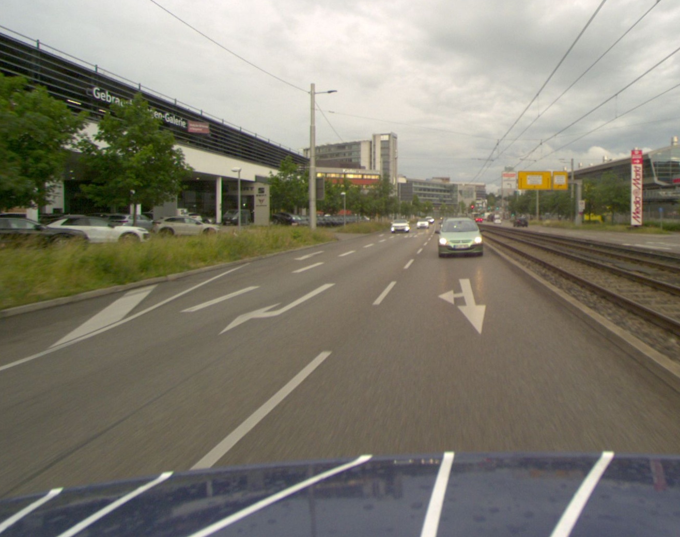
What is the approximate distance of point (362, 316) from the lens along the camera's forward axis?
8372 millimetres

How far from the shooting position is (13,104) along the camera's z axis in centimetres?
2144

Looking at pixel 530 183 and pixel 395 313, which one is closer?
pixel 395 313

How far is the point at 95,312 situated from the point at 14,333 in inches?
63.0

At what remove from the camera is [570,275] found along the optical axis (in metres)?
12.1

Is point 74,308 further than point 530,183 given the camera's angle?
No

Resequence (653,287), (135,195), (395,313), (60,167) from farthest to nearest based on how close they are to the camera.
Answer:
(135,195) → (60,167) → (653,287) → (395,313)

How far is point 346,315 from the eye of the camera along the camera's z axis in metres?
8.52

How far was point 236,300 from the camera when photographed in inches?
440

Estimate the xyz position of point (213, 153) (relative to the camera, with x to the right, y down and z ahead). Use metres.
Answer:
(-13.76, -13.59, 58.62)

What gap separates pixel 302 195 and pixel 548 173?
116 feet

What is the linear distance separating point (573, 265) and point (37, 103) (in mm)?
21293

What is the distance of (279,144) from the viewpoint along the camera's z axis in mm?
80550

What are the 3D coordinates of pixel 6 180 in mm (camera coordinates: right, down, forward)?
(-6604, -1911, 11520)

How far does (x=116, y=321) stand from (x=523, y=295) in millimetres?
7585

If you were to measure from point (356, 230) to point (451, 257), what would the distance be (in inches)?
1297

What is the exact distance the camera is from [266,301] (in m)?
10.7

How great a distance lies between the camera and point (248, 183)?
72.1 metres

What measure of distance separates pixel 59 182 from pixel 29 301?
16.1 meters

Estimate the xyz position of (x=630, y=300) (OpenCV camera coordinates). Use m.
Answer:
(5.69, 0.69, 8.26)

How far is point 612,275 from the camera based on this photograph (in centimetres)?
1140

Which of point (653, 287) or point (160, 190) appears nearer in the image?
point (653, 287)

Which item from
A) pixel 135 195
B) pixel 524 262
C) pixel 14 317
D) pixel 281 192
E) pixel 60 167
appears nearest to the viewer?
pixel 14 317
